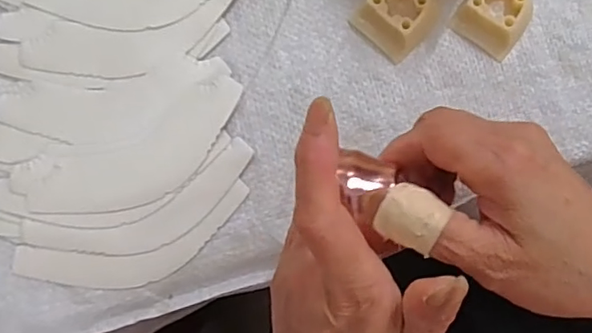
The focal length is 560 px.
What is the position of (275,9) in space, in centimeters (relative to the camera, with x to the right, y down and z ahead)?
(-0.8, -8.9, 32.6)

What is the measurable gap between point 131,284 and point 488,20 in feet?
0.78

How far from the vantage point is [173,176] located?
0.31 m

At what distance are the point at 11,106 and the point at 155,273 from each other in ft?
0.38

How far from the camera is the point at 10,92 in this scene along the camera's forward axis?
0.34 metres

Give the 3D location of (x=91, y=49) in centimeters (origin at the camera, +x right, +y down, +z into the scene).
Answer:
(-10.3, -6.2, 33.0)

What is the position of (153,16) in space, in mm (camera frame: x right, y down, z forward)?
(-73, -82, 329)

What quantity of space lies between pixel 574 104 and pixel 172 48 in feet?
0.75

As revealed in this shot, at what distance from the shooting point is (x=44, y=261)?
32.0 centimetres

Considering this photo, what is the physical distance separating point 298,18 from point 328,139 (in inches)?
6.08

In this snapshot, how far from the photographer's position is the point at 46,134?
328 mm

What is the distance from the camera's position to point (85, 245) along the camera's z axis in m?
0.32

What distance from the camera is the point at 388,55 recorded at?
12.37 inches

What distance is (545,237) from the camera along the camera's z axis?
19.0cm

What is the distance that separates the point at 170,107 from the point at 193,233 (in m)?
0.07

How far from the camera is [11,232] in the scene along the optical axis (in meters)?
0.32

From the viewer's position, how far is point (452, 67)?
308mm
